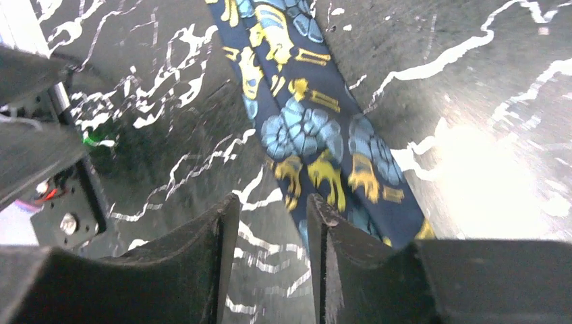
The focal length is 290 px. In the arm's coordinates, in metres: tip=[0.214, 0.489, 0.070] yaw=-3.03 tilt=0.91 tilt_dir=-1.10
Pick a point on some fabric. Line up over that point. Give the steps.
Fabric: pixel (330, 158)
Spot straight below the gripper: (299, 190)
Offset right in the image ≈ 0.021 m
Offset up in the image ≈ 0.020 m
Image right, in the arm's axes = (cos(yaw), sin(yaw)) = (cos(-3.03), sin(-3.03)) = (-0.994, -0.111)
Image up, in the arm's axes = (-sin(yaw), cos(yaw)) = (0.111, -0.994)
Move = offset right × image right + offset up × image up = 0.021 × (-0.994, -0.111) + 0.020 × (0.111, -0.994) = (-0.019, -0.022) m
Goal = tip + move = (0.214, 0.489) + (-0.019, -0.022) = (0.195, 0.467) m
Length of the move = √((-0.019)² + (-0.022)²) = 0.029 m
Lined up to begin with (within 0.02 m)? 0.029 ≥ 0.02, so no
